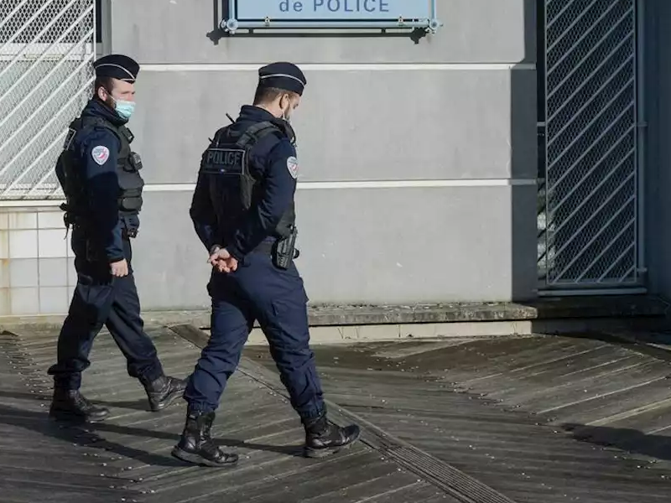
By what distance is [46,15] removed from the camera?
1124 centimetres

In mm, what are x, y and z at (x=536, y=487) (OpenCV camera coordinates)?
(900, 1059, 6925)

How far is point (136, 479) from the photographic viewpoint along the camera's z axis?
6.91 meters

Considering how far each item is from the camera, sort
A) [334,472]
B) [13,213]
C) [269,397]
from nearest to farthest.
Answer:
[334,472]
[269,397]
[13,213]

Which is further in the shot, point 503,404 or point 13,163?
point 13,163

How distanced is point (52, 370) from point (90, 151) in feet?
4.20

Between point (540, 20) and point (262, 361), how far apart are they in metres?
3.60

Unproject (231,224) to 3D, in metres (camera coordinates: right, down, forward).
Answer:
(-0.48, -0.13, 7.01)

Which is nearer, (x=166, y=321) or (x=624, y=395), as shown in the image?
(x=624, y=395)

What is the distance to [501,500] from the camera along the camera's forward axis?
21.7ft

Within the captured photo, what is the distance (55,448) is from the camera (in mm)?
7531

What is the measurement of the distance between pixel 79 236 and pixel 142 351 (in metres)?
0.74

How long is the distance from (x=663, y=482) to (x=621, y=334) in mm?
4545

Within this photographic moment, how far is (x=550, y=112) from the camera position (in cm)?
1193

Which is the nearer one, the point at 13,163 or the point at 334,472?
the point at 334,472

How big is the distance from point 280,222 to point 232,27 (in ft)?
14.7

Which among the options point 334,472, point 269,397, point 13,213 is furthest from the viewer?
point 13,213

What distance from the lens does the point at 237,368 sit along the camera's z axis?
9.67 metres

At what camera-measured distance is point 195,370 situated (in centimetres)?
705

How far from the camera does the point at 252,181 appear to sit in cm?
693

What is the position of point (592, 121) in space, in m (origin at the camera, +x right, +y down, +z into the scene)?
(2.00, -1.01, 11.99)

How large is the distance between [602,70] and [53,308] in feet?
15.1

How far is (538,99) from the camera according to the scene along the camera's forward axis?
11898 mm
